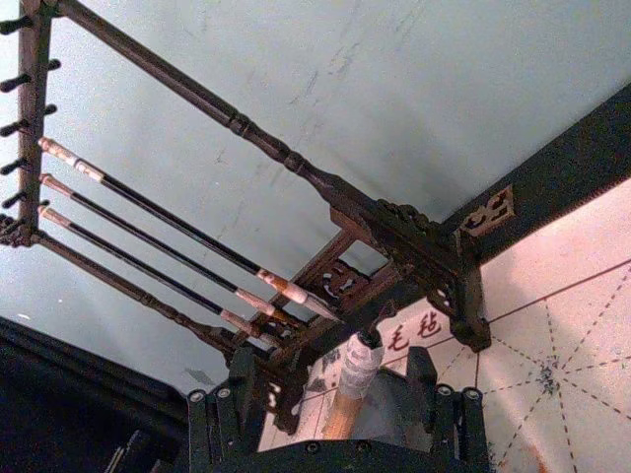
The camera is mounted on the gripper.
From the lens, the brush at (357,364) is about 15 cm away.
The distance from the camera to the spot at (620,168) is 23 cm.
The camera is separated from the spot at (174,193) by 46 cm.
The real-world distance between the brush at (357,364) and the spot at (256,445) is approximately 40 cm.
Taking depth into account, the spot at (222,33) and the spot at (299,77) are 7 cm apart.
